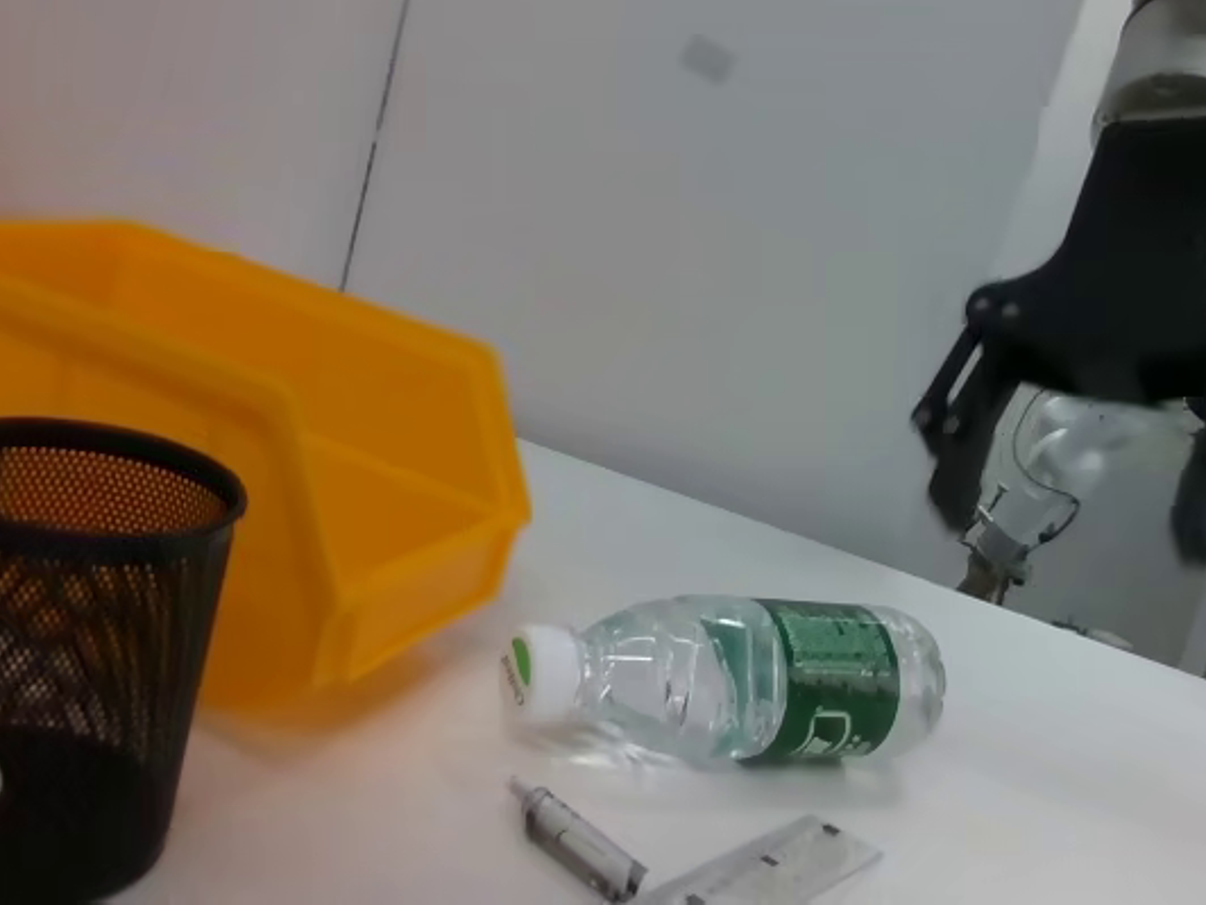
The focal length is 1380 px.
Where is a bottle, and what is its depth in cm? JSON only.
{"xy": [692, 677], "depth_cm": 49.6}
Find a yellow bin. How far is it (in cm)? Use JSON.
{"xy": [361, 423], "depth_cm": 56.4}
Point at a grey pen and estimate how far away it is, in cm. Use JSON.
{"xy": [592, 858], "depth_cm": 42.5}
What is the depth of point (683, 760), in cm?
51.8
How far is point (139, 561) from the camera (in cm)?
33.5
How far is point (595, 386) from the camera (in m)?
0.893
